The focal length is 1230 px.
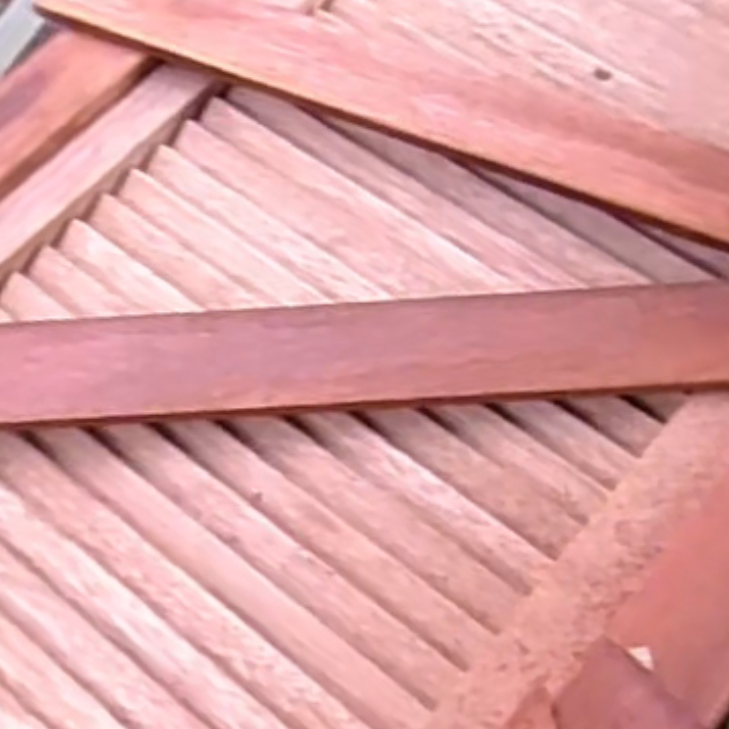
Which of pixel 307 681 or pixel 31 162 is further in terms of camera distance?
pixel 31 162

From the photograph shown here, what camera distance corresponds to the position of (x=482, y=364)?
0.672 metres

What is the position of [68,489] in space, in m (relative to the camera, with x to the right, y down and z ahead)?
(-0.165, 0.069, 0.693)

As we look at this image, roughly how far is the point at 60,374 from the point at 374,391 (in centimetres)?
17.5

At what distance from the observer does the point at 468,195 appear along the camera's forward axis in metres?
0.763

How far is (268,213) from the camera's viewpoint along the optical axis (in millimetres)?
772

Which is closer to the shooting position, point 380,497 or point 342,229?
point 380,497

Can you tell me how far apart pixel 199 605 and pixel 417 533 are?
0.398ft

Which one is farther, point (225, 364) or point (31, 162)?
point (31, 162)

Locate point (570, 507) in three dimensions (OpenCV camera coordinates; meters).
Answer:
(0.110, 0.076, 0.650)

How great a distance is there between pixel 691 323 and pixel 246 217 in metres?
0.281

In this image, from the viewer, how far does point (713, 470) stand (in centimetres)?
64.6

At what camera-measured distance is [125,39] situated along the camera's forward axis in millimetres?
804

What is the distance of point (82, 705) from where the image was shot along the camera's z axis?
63.4 centimetres

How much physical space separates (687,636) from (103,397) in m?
0.335

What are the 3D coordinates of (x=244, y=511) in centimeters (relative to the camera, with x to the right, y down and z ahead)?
(-6.6, 8.0, 67.5)

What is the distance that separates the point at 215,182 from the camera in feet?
2.583

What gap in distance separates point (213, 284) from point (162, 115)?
0.130 metres

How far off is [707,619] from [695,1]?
0.427 m

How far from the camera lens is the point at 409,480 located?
0.675 metres

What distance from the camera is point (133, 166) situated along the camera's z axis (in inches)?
31.20
